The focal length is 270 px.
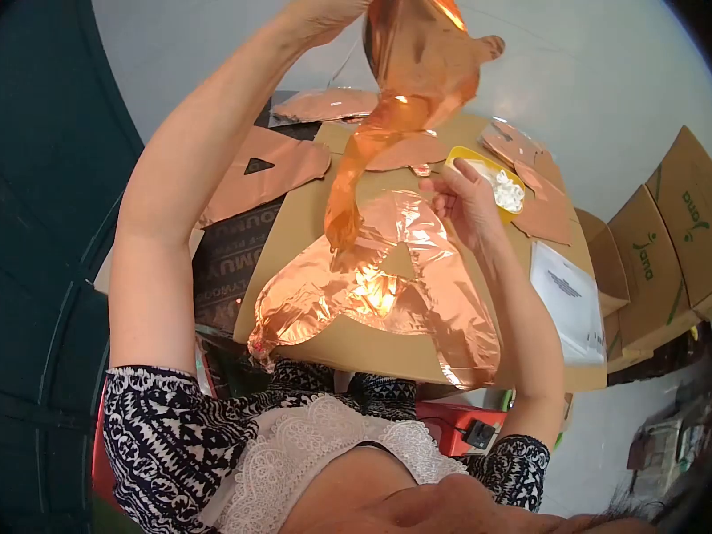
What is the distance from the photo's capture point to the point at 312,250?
459 millimetres

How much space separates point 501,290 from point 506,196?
0.29 meters

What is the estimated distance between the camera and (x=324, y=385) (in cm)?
59.1

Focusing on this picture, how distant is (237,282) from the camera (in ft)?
1.41

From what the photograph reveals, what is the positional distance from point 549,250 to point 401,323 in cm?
39.8

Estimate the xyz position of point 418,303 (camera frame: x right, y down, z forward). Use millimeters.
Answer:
(101, 59, 429)

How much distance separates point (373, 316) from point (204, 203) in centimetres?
29.3

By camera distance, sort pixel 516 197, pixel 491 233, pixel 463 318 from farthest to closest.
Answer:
pixel 516 197 → pixel 463 318 → pixel 491 233

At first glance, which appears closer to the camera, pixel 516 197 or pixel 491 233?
pixel 491 233

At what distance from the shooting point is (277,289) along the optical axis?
0.42 meters

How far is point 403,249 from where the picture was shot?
47.9cm

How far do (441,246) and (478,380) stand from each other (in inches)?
9.69

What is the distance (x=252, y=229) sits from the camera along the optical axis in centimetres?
48.4

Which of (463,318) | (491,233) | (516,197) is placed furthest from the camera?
(516,197)

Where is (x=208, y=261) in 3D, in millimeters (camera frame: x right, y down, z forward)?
(-264, -10, 442)

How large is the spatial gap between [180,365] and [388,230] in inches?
15.99

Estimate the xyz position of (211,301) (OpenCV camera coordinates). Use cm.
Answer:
(-24.2, 5.8, 41.0)

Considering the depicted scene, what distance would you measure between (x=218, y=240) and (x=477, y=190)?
17.34 inches

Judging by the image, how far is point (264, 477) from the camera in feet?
0.48

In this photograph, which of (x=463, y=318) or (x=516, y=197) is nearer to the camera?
(x=463, y=318)

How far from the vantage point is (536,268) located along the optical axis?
18.82 inches

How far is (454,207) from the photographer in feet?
1.19
